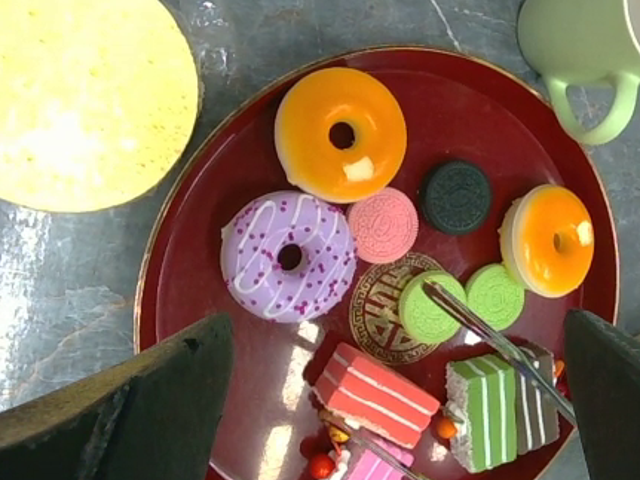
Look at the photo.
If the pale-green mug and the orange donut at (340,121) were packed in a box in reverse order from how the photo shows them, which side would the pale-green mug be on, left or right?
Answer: left
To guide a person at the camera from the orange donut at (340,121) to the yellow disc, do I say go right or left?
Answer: left
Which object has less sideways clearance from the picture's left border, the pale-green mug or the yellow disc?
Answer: the yellow disc
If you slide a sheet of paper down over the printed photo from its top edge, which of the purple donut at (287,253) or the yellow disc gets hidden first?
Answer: the yellow disc
